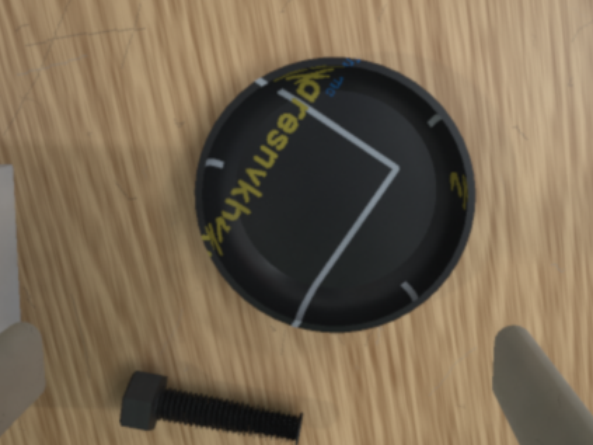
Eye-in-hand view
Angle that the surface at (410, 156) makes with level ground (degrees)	0 deg
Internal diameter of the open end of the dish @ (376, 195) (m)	0.07 m
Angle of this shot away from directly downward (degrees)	15 deg
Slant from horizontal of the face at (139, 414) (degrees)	0 deg
